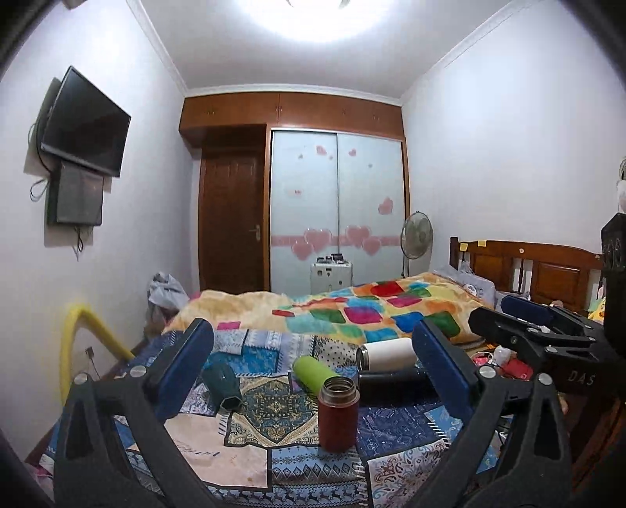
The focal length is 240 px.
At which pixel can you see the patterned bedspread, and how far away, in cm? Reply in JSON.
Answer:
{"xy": [273, 410], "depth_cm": 39.0}

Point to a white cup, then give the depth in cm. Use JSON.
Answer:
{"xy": [385, 353], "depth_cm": 49.4}

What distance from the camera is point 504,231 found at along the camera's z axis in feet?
3.95

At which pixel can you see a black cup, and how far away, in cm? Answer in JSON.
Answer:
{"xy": [395, 381], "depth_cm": 39.8}

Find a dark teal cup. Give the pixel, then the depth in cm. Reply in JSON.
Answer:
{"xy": [222, 384], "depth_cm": 38.9}

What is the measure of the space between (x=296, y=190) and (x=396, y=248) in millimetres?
1237

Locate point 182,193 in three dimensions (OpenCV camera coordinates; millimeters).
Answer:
(-1528, -683, 2455)

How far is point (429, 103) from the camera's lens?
1859mm

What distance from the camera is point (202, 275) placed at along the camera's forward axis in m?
2.86

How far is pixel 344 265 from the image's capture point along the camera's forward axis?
2084 mm

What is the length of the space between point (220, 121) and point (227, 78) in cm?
51.0

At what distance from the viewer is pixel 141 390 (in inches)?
2.09

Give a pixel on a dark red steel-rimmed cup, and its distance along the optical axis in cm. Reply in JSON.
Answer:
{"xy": [338, 414], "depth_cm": 26.8}

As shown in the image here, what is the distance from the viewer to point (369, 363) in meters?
0.48

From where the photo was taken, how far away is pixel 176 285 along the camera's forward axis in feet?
5.83

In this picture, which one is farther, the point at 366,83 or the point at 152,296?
the point at 366,83

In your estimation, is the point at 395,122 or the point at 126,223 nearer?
the point at 126,223

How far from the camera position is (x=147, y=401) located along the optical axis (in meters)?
0.05

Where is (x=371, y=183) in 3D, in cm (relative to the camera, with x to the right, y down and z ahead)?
(61.0, -73.5, 245.6)

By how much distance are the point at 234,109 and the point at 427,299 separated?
2515 millimetres

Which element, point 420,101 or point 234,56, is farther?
point 420,101

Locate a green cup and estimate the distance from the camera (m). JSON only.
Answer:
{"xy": [313, 372], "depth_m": 0.454}

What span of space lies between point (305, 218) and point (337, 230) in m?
0.35
